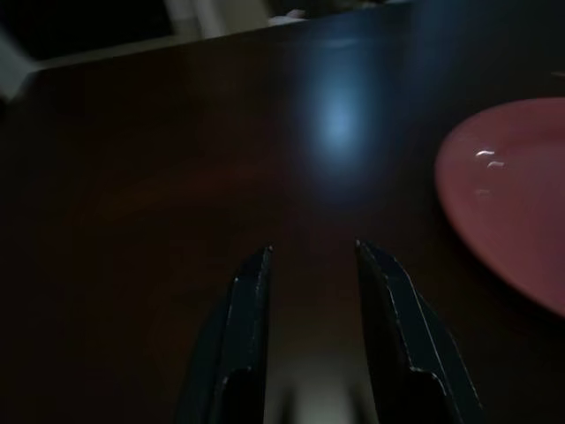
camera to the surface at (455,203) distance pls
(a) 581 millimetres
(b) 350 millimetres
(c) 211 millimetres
c
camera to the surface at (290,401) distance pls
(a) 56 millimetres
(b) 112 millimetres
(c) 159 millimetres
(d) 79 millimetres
c
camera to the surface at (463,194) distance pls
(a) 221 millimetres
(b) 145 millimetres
a
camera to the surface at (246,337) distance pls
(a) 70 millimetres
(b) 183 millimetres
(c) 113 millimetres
a
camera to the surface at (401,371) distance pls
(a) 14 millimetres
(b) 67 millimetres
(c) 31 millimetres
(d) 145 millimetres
b
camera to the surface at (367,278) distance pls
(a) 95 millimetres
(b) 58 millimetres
a
